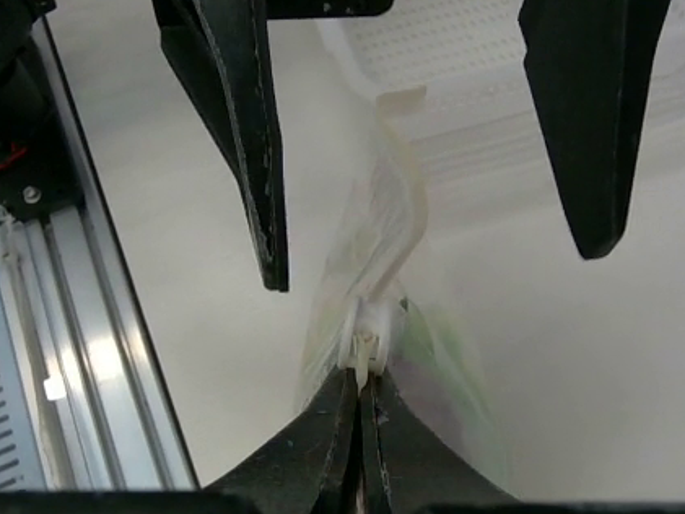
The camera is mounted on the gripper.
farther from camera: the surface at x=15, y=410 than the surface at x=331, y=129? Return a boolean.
False
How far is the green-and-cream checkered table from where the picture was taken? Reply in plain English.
This image doesn't seem to have a green-and-cream checkered table in it.
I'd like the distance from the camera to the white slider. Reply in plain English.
100 mm from the camera.
